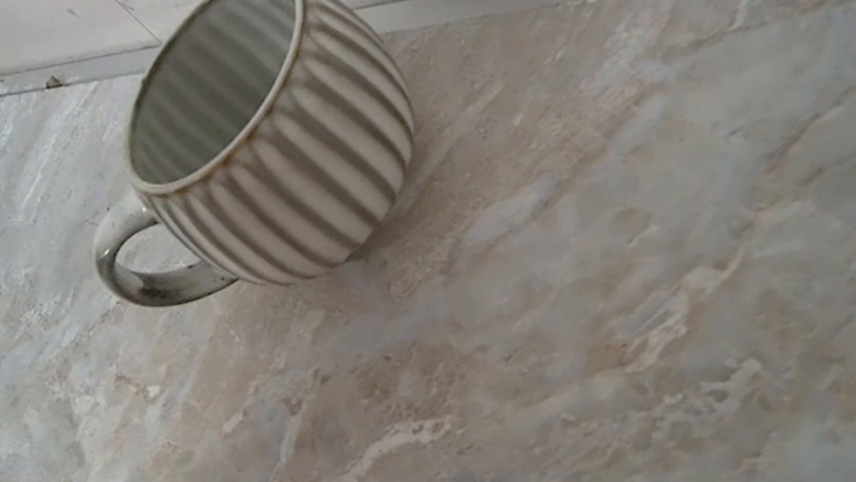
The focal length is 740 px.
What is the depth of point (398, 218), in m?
0.29
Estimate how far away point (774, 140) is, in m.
0.22
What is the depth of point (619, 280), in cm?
22.7
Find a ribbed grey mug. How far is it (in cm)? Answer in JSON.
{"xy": [266, 148], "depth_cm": 23.4}
